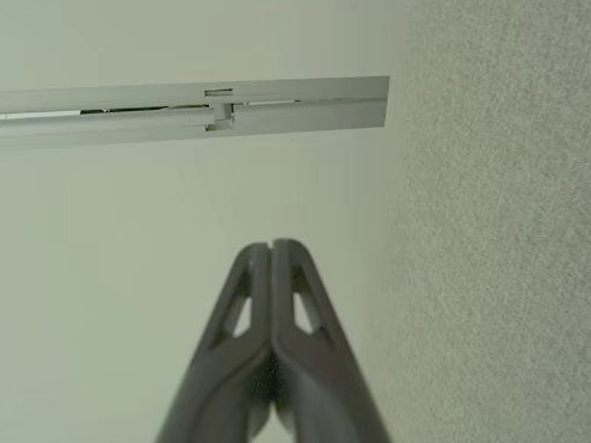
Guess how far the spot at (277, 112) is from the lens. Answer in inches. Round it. 28 in, roughly.
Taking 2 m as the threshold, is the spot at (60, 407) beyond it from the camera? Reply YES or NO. NO
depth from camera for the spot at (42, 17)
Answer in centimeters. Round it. It's 61 cm away.
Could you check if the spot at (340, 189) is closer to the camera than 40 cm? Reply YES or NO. NO
